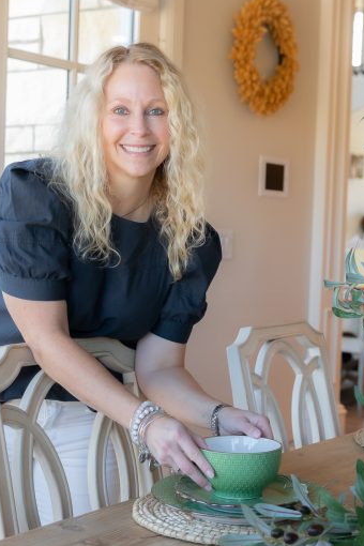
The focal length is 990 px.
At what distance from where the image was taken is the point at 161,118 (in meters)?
1.90

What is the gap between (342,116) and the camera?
461cm

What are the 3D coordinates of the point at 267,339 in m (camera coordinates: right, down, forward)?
(0.20, 0.16, 2.29)

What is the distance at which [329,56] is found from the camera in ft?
14.7

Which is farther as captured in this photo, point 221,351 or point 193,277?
point 221,351

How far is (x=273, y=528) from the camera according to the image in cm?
105

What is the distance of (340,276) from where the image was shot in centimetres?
483

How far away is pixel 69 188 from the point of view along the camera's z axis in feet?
5.95

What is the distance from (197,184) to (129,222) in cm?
18

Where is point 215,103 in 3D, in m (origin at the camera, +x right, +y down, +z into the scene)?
(0.13, -0.68, 3.96)

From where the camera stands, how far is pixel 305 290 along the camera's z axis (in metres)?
4.53

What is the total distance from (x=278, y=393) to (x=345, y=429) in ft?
4.26

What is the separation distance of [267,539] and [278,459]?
1.08 ft

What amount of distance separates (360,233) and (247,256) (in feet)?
30.0

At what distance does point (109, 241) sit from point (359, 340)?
20.3 ft

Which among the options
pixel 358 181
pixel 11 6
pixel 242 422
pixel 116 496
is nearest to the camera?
pixel 242 422

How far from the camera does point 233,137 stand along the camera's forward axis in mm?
4058

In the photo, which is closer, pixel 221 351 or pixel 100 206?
pixel 100 206

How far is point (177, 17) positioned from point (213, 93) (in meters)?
0.36

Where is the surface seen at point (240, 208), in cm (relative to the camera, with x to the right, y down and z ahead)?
(24, -27, 410)

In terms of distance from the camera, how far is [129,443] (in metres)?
1.77

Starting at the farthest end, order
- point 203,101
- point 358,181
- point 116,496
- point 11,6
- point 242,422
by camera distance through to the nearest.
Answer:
point 358,181
point 203,101
point 11,6
point 116,496
point 242,422

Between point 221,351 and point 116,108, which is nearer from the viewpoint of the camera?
point 116,108
